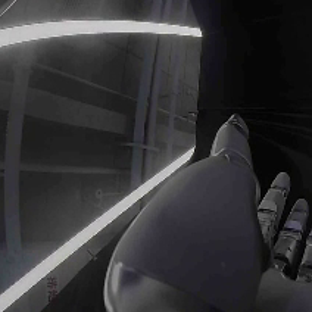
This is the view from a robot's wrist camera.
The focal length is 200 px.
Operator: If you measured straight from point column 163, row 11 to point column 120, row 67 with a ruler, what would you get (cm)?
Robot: About 108.7 cm
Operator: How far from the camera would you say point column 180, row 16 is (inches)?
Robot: About 117.5 in
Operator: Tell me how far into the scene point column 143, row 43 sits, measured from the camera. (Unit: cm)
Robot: About 266.6 cm
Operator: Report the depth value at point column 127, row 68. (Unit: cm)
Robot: About 254.2 cm
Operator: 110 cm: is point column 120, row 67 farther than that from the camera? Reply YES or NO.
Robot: YES
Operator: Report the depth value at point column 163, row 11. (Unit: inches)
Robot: About 111.4 in
